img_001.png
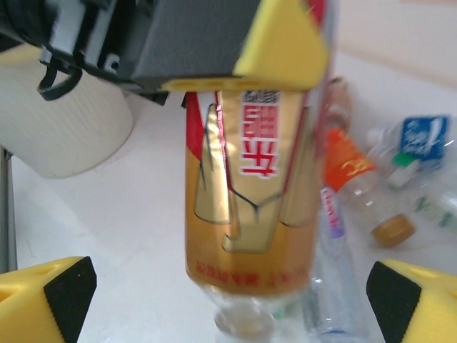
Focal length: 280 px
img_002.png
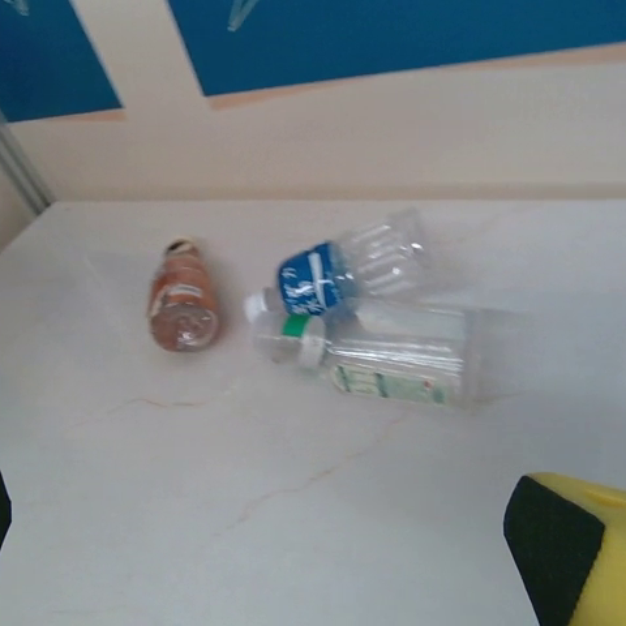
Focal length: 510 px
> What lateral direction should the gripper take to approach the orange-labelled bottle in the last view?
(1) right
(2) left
2
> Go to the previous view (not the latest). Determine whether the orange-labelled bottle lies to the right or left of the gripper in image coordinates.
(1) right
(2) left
1
